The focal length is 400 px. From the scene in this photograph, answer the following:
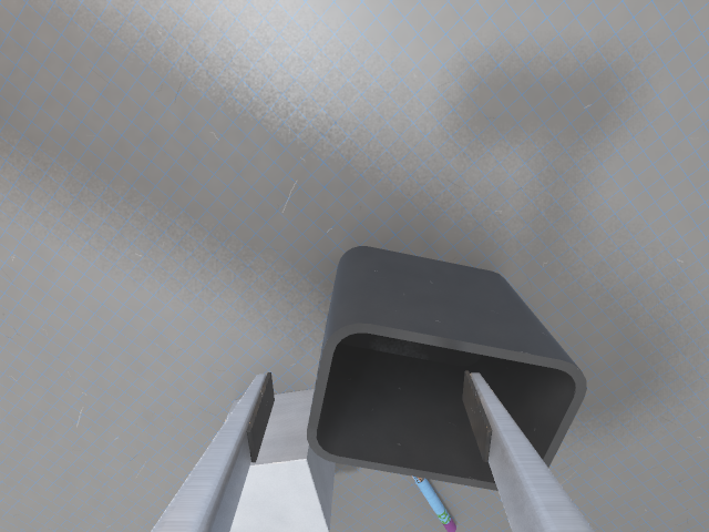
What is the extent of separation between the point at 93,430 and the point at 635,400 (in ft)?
1.22

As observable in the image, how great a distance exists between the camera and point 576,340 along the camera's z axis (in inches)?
9.78

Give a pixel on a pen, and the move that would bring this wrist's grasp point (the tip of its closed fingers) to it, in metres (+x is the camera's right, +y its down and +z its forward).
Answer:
(435, 503), offset (0.054, 0.128, 0.141)

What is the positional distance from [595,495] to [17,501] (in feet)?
1.45

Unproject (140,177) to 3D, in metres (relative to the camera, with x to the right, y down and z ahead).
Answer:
(-0.117, -0.048, 0.218)

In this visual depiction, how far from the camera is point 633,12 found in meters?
0.18

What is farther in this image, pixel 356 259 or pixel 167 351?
pixel 167 351

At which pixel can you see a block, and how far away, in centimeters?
(286, 474), 21.6 centimeters

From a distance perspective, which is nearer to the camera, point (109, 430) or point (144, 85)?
point (144, 85)

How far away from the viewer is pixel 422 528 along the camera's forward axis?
312mm

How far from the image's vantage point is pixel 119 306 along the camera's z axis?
24.8 centimetres

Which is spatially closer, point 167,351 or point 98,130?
point 98,130

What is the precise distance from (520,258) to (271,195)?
0.14 metres

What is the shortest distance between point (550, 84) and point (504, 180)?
1.93 inches

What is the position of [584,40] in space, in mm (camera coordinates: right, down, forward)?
(109, -107, 190)

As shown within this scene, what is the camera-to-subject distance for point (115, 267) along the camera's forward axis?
0.781 ft

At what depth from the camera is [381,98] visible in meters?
0.20

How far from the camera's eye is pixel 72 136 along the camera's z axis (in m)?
0.21

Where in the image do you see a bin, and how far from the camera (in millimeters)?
(421,385), 227 millimeters

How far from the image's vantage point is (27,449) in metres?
0.29
